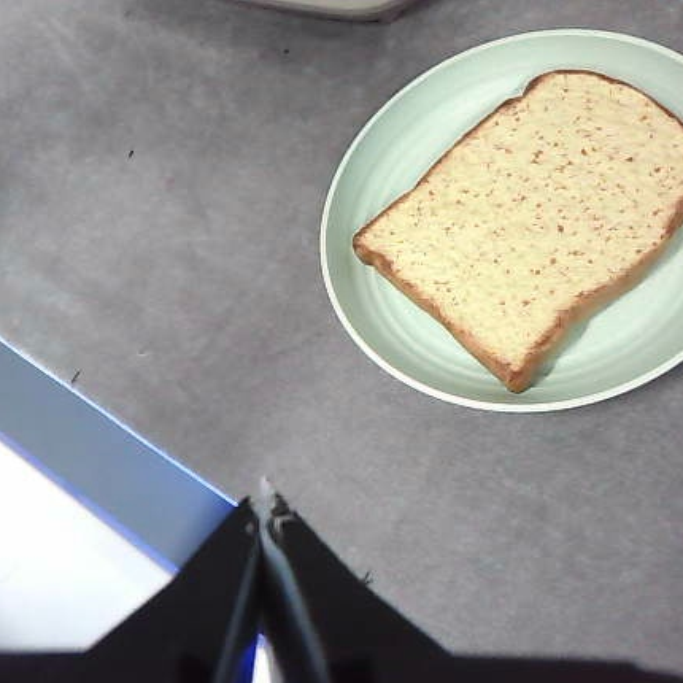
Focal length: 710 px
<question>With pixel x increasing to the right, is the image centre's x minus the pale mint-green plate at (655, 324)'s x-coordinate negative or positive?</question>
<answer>negative</answer>
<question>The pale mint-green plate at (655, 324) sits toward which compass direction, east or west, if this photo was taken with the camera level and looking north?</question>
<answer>east</answer>
